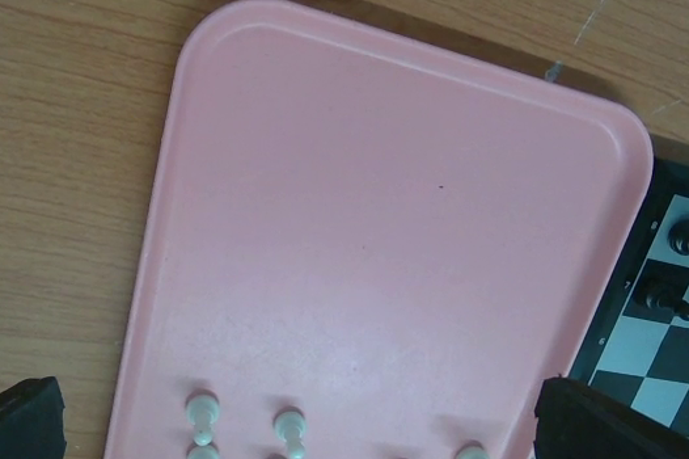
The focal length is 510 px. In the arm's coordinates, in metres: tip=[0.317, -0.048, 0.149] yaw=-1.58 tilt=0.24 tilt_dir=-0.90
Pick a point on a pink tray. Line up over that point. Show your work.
Pink tray: at (389, 222)
Spot straight below the gripper: (241, 220)
Error right in the image ≈ 0.068 m
Error up in the image ≈ -0.004 m
Image right, in the arm's axes = (cos(yaw), sin(yaw)) = (cos(-1.58), sin(-1.58)) = (-0.009, -1.000)
Image up, in the arm's axes = (-sin(yaw), cos(yaw)) = (1.000, -0.009)
Move = error right × image right + error up × image up = 0.068 × (-0.009, -1.000) + (-0.004) × (1.000, -0.009) = (-0.005, -0.068) m
Target = tip + move = (0.317, -0.048) + (-0.005, -0.068) = (0.312, -0.116) m
Length of the move = √((-0.005)² + (-0.068)²) = 0.068 m
Lined up already (within 0.02 m)? 0.068 ≥ 0.02, so no
